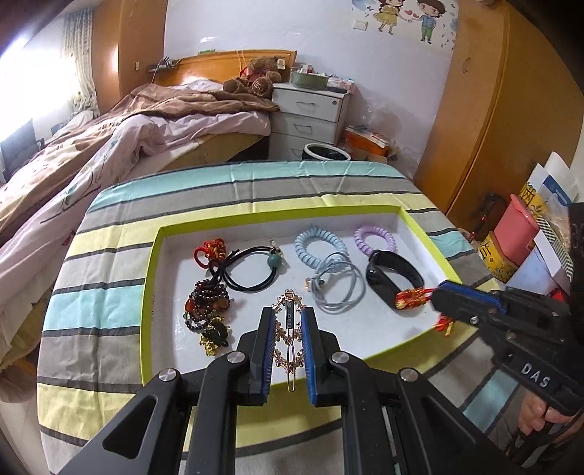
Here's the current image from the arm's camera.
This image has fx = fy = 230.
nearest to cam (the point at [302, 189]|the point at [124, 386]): the point at [124, 386]
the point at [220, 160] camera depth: 930 mm
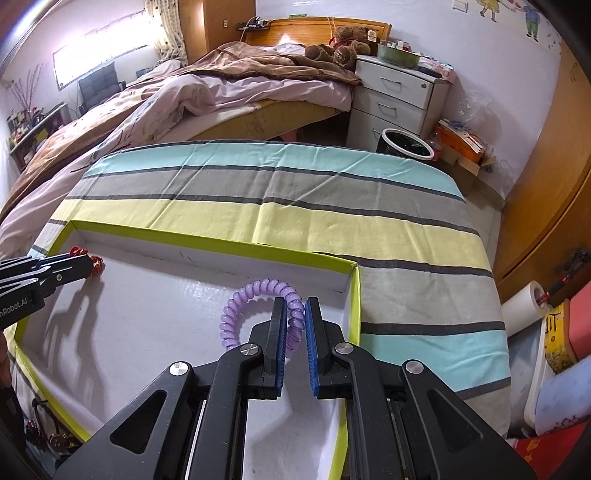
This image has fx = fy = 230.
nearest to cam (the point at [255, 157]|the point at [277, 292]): the point at [277, 292]
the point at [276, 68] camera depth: 789 mm
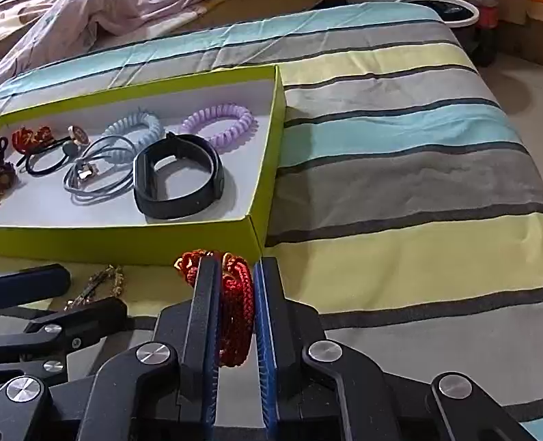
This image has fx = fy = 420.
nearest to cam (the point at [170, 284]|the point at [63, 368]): the point at [63, 368]
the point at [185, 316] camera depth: 97 mm
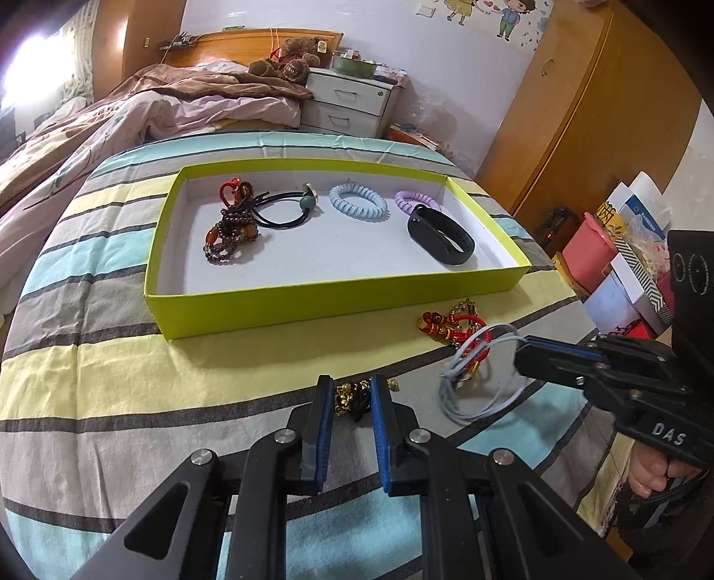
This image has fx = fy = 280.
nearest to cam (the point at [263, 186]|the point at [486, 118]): the point at [263, 186]
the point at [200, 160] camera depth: 243 mm
